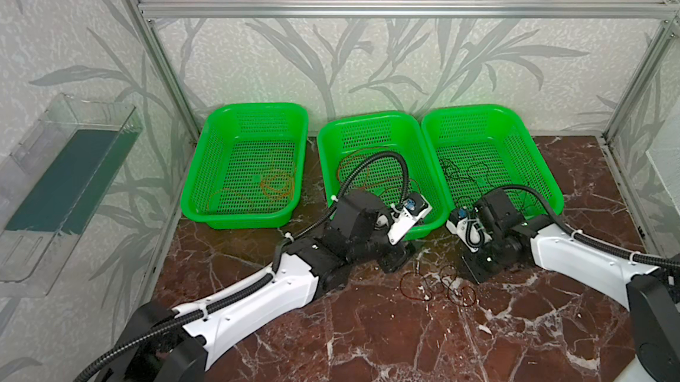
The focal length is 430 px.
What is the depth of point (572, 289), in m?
0.94
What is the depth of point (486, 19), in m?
1.02
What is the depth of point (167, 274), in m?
0.97
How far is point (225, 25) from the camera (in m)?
1.01
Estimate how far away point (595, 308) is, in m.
0.92
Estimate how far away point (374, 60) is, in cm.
109.9
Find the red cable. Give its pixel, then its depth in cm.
(339, 169), 115.9 cm
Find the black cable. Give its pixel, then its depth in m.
(459, 170), 1.142 m
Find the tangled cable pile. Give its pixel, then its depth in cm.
(437, 286), 95.0 cm
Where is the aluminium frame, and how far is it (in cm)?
(673, 10), 96.5 cm
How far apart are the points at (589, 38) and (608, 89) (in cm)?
19.4
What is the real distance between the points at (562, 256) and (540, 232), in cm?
5.1
